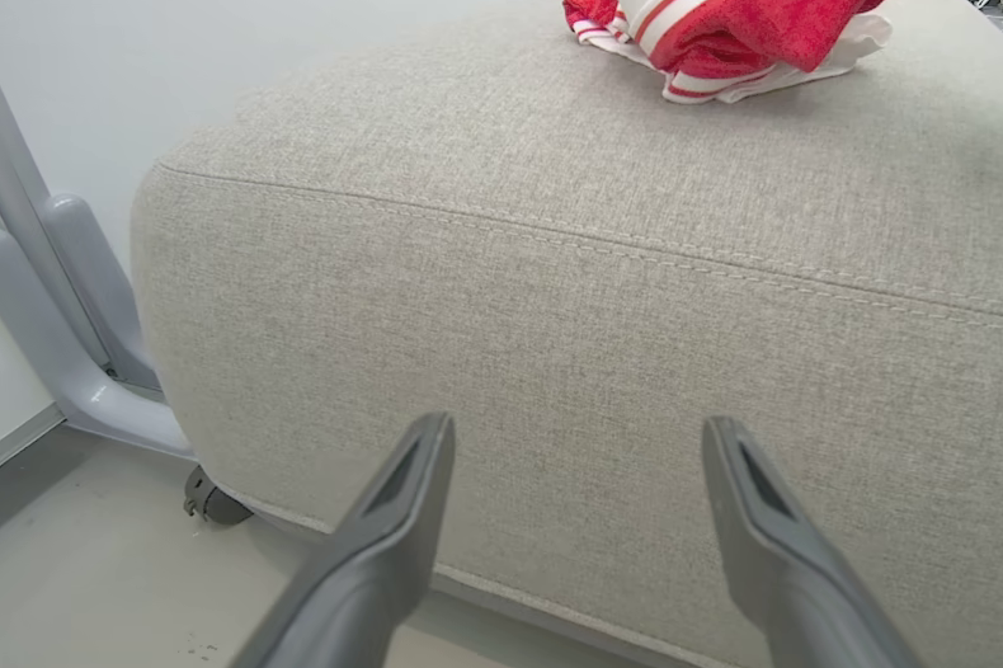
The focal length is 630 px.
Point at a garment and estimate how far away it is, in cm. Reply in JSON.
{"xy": [742, 28], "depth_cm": 24.9}
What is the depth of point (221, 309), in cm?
31.5
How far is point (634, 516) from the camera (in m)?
0.278
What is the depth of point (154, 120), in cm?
57.6
